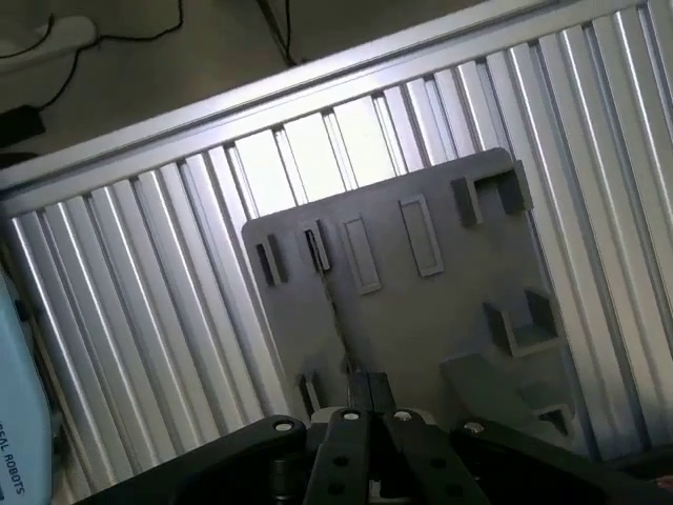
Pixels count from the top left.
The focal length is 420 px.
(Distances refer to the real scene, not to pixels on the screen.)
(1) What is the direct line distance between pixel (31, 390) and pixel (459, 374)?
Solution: About 0.303 m, straight-line.
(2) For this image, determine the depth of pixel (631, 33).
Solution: Roughly 0.302 m.
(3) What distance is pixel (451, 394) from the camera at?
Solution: Roughly 0.315 m.
